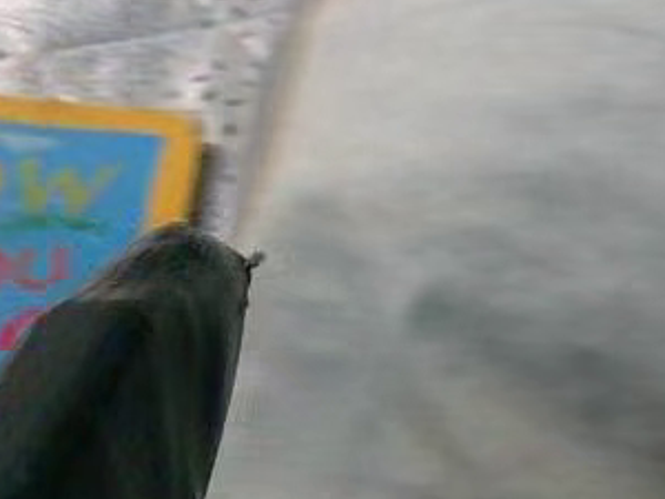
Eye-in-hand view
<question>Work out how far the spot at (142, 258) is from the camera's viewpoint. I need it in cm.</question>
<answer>9.3 cm</answer>
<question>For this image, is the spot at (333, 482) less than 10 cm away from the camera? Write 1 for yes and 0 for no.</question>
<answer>0</answer>
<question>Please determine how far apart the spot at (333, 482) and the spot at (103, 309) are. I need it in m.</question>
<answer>0.158 m</answer>
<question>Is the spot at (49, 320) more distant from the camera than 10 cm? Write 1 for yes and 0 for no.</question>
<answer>0</answer>
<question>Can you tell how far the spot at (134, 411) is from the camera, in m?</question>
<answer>0.073 m</answer>
